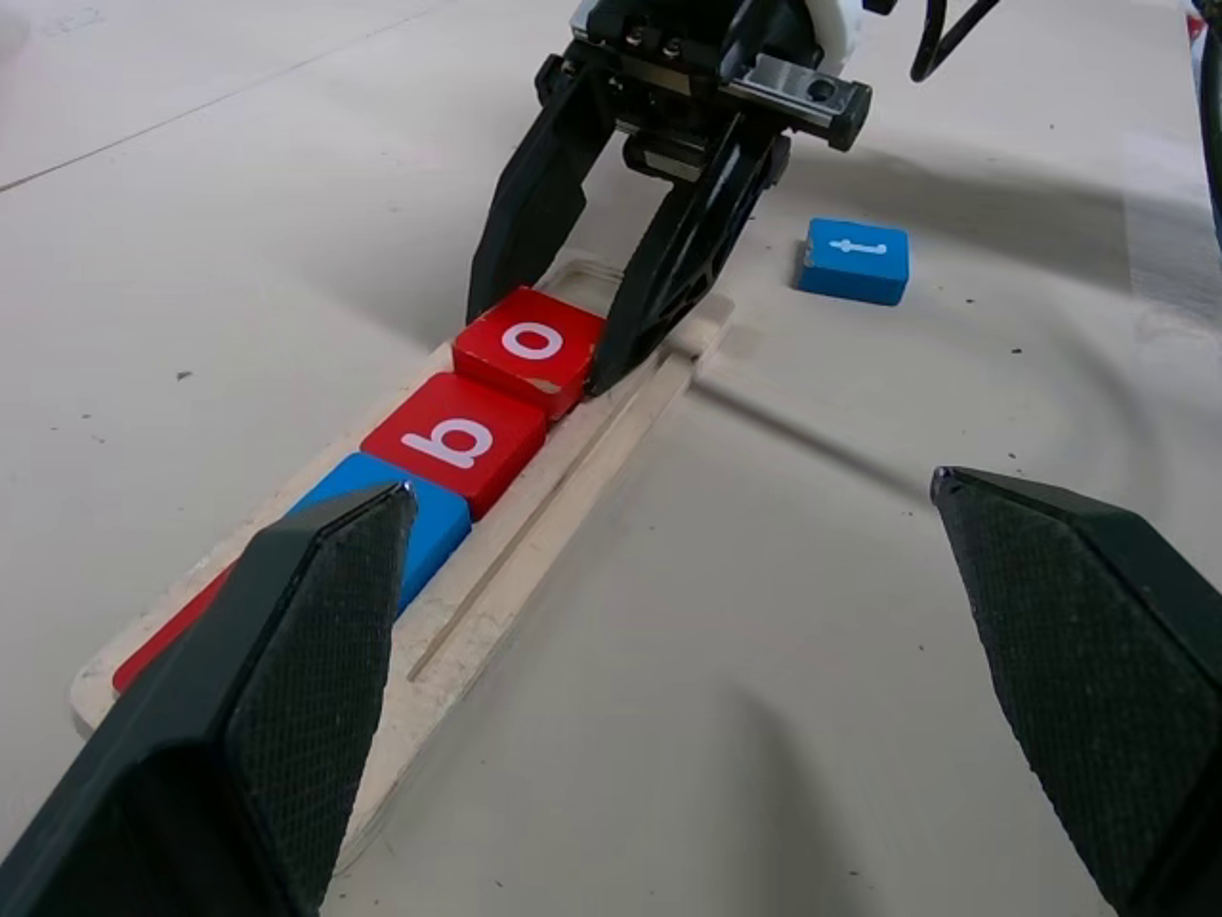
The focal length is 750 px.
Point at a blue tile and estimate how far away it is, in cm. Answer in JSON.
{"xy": [854, 258], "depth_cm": 23.1}
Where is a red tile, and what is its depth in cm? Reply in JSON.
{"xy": [527, 348], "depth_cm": 18.2}
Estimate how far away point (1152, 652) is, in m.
0.063
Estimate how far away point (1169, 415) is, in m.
0.202
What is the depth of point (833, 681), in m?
0.141
